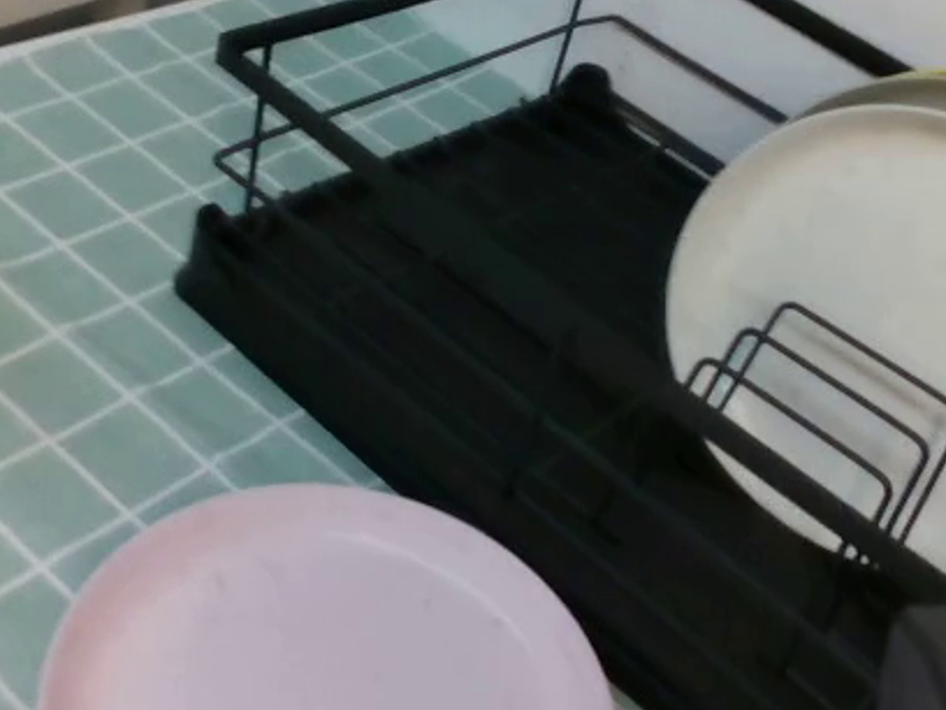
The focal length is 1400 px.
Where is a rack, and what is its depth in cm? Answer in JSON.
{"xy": [569, 439], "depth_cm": 55.5}
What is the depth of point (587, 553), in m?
0.526
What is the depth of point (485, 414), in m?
0.572
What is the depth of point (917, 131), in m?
0.511
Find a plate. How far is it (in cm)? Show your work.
Location: (307, 667)
Edge pixels: (45, 671), (599, 671)
Size in pixels = 599 - 45 = 554 px
Actual size ~ 18.7 cm
Depth = focal length * actual size / size in pixels = 1400 * 18.7 / 554 = 47.3 cm
